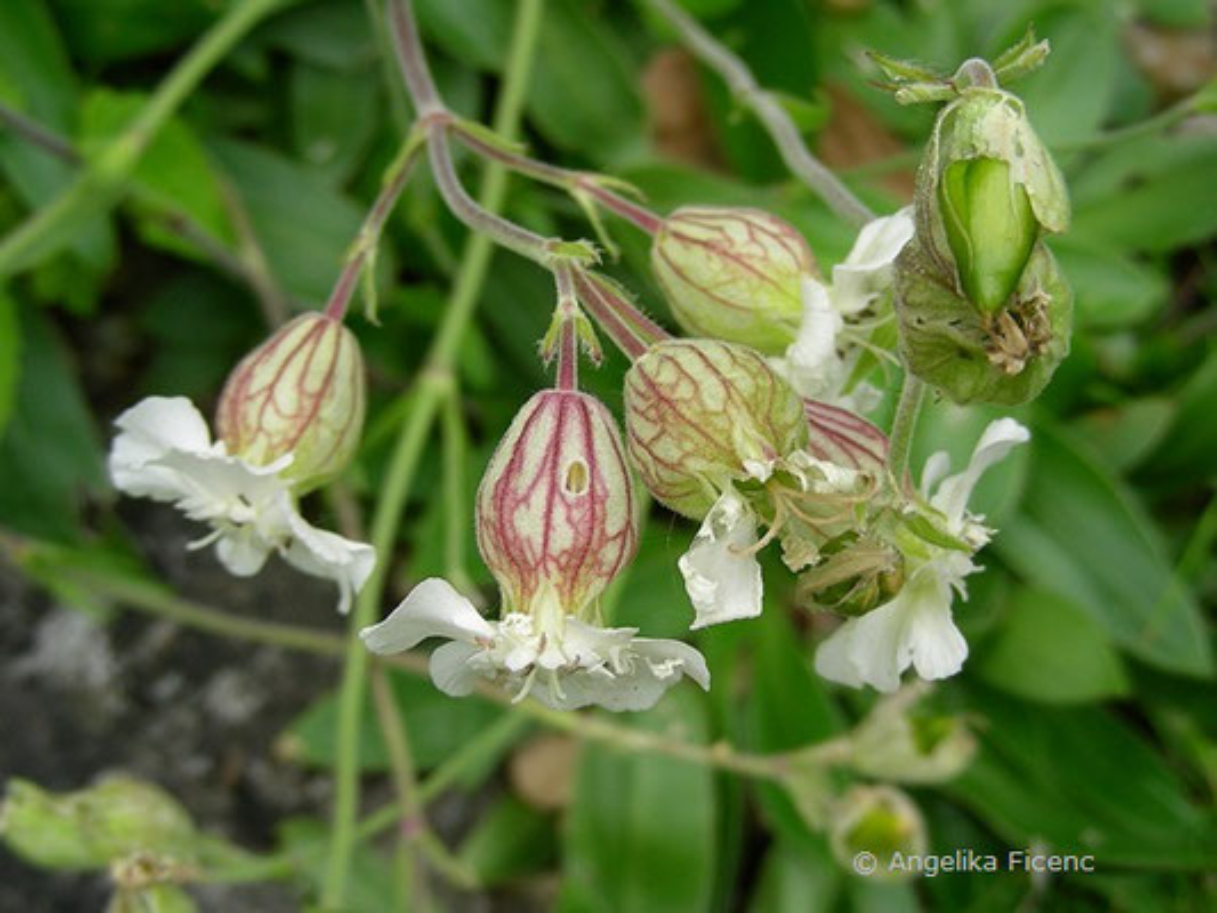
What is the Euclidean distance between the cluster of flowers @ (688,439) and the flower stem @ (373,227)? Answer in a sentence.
Measured in 3D, the distance from the cluster of flowers @ (688,439) to the flower stem @ (373,227) is 29 mm.

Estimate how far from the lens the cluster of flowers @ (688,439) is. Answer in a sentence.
The camera sees the cluster of flowers @ (688,439) at a depth of 131 mm.

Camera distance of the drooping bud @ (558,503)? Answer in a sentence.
The range from the camera to the drooping bud @ (558,503) is 133 mm.

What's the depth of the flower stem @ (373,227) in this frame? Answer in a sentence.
In this image, the depth of the flower stem @ (373,227) is roughly 148 mm.

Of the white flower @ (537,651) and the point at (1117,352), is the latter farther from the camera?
yes

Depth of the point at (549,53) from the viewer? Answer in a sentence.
In this image, the depth of the point at (549,53) is roughly 215 mm.

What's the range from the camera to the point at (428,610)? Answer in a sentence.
The point at (428,610) lies at roughly 126 mm from the camera.

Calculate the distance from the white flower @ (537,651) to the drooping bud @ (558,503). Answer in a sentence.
As the crow flies, the white flower @ (537,651) to the drooping bud @ (558,503) is 8 mm.

